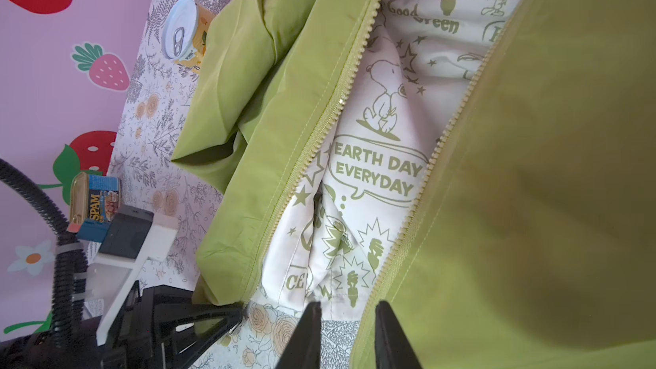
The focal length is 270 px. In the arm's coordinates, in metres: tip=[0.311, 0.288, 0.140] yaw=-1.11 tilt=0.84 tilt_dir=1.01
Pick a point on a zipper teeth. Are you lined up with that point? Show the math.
Zipper teeth: pixel (350, 68)
Going straight down, the gripper lands at: (406, 284)
Offset right in the image ~ -0.017 m
Offset up in the image ~ 0.118 m
Image right, in the arm's axes = (cos(yaw), sin(yaw)) = (cos(-1.11), sin(-1.11)) = (0.445, -0.896)
Image up, in the arm's axes = (-sin(yaw), cos(yaw)) = (0.896, 0.445)
Move = offset right * image right + offset up * image up = -0.017 * (0.445, -0.896) + 0.118 * (0.896, 0.445) = (0.098, 0.068) m
Goal = tip + move = (0.311, 0.288) + (0.098, 0.068) = (0.409, 0.356) m
Distance to move = sqrt(0.098**2 + 0.068**2) = 0.119 m
Lined up (within 0.02 m)? 0.119 >= 0.02, so no
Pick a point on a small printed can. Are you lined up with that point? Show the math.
Small printed can: pixel (189, 19)
Going straight down, the gripper lands at: (406, 284)
Offset right in the image ~ -0.240 m
Offset up in the image ~ 0.255 m
Image right, in the arm's axes = (cos(yaw), sin(yaw)) = (cos(-1.11), sin(-1.11)) = (0.445, -0.896)
Image up, in the arm's axes = (-sin(yaw), cos(yaw)) = (0.896, 0.445)
Move = offset right * image right + offset up * image up = -0.240 * (0.445, -0.896) + 0.255 * (0.896, 0.445) = (0.122, 0.329) m
Goal = tip + move = (0.311, 0.288) + (0.122, 0.329) = (0.433, 0.617) m
Distance to move = sqrt(0.122**2 + 0.329**2) = 0.351 m
Lined up (within 0.02 m)? 0.351 >= 0.02, so no
